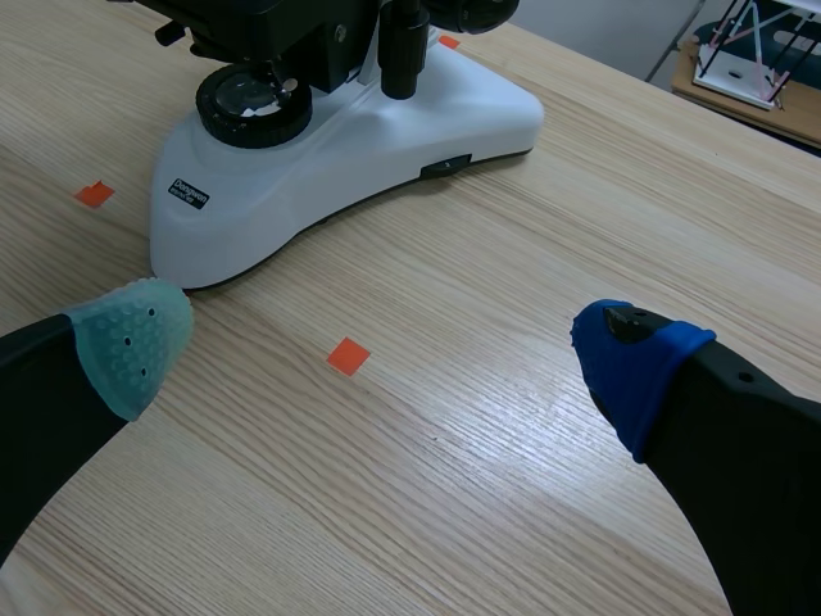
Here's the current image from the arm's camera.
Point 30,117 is 0 millimeters above the table.
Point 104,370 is 191 millimeters above the table.
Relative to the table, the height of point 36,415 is 198 millimeters.
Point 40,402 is 199 millimeters above the table.
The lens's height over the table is 283 millimeters.
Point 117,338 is 194 millimeters above the table.
